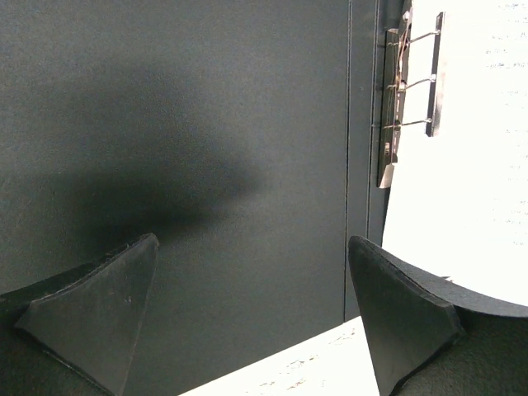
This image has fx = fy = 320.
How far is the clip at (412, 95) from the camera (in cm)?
18.4
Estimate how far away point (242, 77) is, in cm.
16.0
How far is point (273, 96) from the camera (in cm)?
16.9
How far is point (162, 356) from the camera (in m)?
0.186
